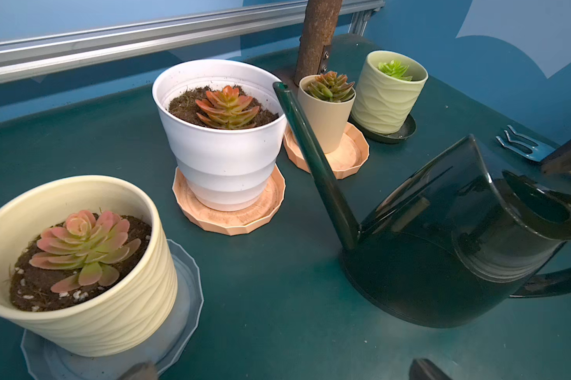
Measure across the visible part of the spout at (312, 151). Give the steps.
Physical span ≈ 15.4 cm
Edges: (282, 83), (355, 246)
Span in pixels = √((355 − 282)² + (246 − 83)²) = 179 px
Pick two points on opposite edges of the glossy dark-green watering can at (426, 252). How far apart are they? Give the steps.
Physical span ≈ 16.4 cm
Edges: (408, 320), (457, 142)
Span in pixels = √((457 − 408)² + (320 − 142)²) = 185 px
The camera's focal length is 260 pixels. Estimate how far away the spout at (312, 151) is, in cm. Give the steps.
Distance from the camera = focal length × physical span / span in pixels = 260 × 15.4 / 179 = 22.4 cm
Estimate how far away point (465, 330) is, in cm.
28.0
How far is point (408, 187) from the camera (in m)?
0.22
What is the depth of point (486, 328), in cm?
28.5
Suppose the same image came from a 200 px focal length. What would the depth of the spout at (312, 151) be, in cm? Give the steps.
Distance from the camera = focal length × physical span / span in pixels = 200 × 15.4 / 179 = 17.2 cm
